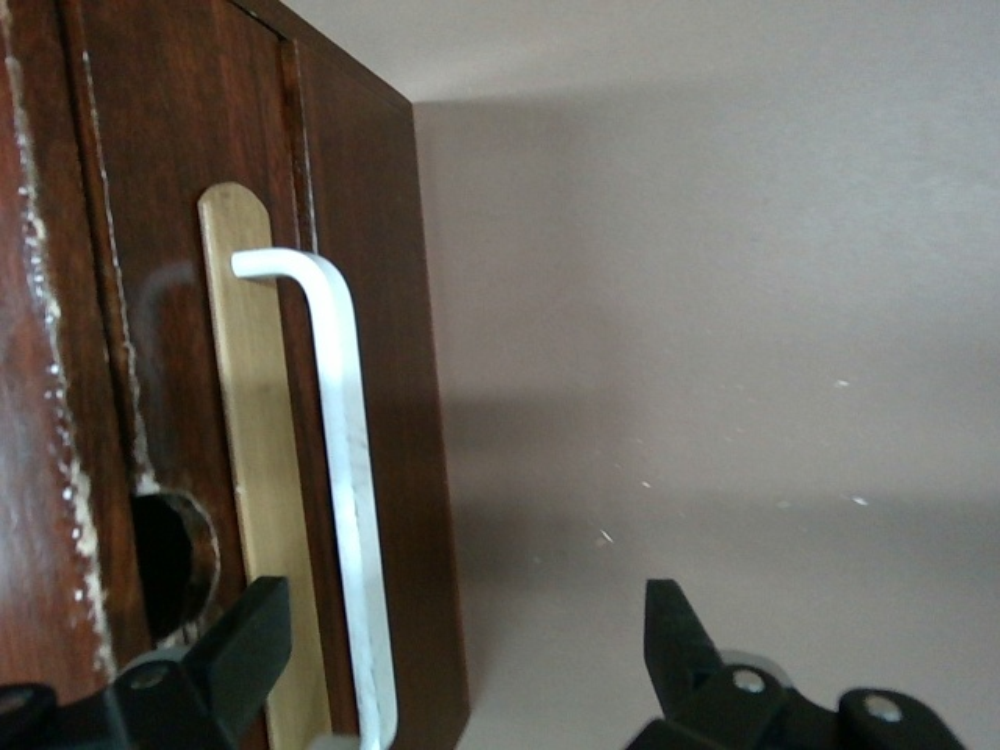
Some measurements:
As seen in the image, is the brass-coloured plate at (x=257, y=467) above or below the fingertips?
Above.
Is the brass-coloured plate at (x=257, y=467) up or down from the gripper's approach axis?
Up.
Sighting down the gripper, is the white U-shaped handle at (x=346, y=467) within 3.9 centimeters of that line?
No.
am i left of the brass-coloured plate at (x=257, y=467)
No.
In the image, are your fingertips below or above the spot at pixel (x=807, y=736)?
Above.
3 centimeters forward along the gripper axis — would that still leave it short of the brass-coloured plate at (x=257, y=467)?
No.
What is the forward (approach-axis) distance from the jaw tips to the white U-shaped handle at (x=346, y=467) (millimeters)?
Approximately 14 millimeters.
